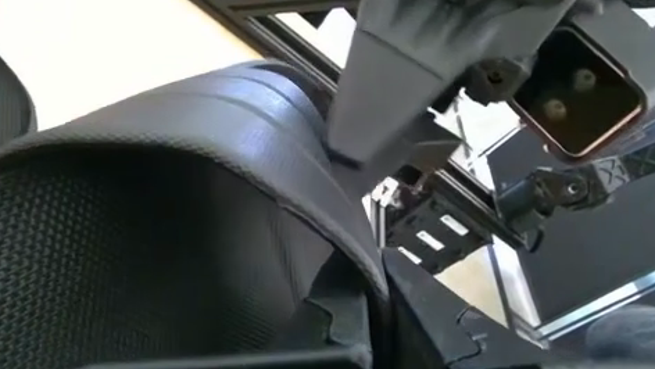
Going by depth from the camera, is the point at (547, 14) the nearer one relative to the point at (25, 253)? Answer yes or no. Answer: no
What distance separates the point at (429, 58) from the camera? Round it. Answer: approx. 0.13 m
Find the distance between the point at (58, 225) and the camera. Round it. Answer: approx. 0.10 m
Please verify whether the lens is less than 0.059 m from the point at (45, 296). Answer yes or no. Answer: no
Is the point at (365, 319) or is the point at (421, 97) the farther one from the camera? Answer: the point at (421, 97)
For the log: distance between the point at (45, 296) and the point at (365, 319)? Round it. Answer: approx. 0.08 m
